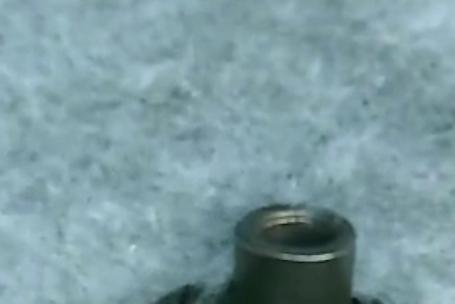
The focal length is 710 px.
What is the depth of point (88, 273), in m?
0.113
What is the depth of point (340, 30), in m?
0.095
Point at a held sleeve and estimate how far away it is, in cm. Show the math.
Pixel: (293, 278)
Edges: (229, 285), (351, 296)
Span in the image = √((351 − 229)² + (296 − 285)²) = 122 px
True span ≈ 1.8 cm
Distance = focal length × true span ÷ span in the image = 710 × 1.8 ÷ 122 = 10.5 cm
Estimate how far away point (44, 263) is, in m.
0.113
